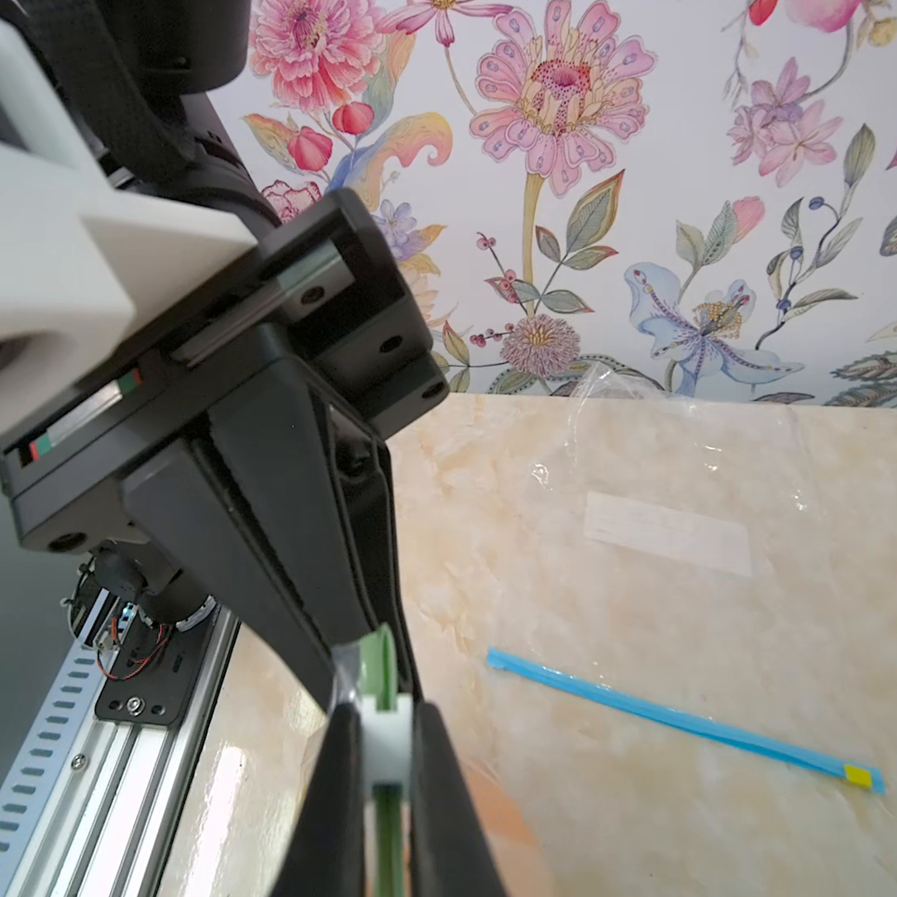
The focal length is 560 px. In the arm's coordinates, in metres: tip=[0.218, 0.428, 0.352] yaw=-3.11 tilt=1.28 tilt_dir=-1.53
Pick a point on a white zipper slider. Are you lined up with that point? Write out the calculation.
White zipper slider: pixel (384, 756)
Where the gripper would land if lowered vertically: (402, 743)
Gap right in the image ≈ -0.003 m
Gap up in the image ≈ -0.004 m
Image right, in the arm's axes = (cos(yaw), sin(yaw)) = (cos(-3.11), sin(-3.11)) = (-1.000, -0.032)
Image up, in the arm's axes = (-sin(yaw), cos(yaw)) = (0.032, -1.000)
Move = gap right · image right + gap up · image up = -0.003 · (-1.000, -0.032) + (-0.004) · (0.032, -1.000) = (0.003, 0.004) m
Goal = tip + move = (0.218, 0.428) + (0.003, 0.004) = (0.221, 0.432) m
Length of the move = √(0.003² + 0.004²) = 0.005 m
Lined up (within 0.02 m)? 0.005 < 0.02, so yes
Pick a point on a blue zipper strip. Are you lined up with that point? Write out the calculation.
Blue zipper strip: pixel (679, 717)
Where the gripper would land if lowered vertically: (402, 743)
Gap right in the image ≈ 0.190 m
Gap up in the image ≈ 0.125 m
Image right, in the arm's axes = (cos(yaw), sin(yaw)) = (cos(-3.11), sin(-3.11)) = (-1.000, -0.032)
Image up, in the arm's axes = (-sin(yaw), cos(yaw)) = (0.032, -1.000)
Move = gap right · image right + gap up · image up = 0.190 · (-1.000, -0.032) + 0.125 · (0.032, -1.000) = (-0.186, -0.131) m
Goal = tip + move = (0.218, 0.428) + (-0.186, -0.131) = (0.032, 0.297) m
Length of the move = √((-0.186)² + (-0.131)²) = 0.228 m
Lined up (within 0.02 m)? 0.228 ≥ 0.02, so no
